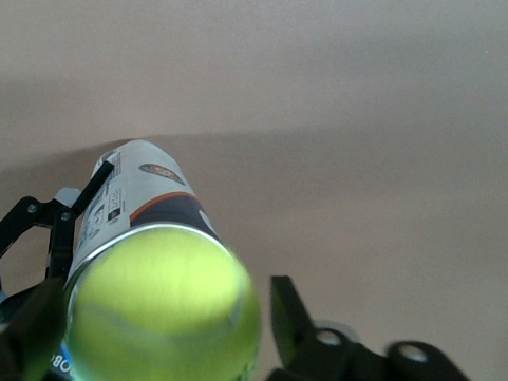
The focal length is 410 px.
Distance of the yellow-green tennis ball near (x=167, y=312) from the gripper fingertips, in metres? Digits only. 0.015
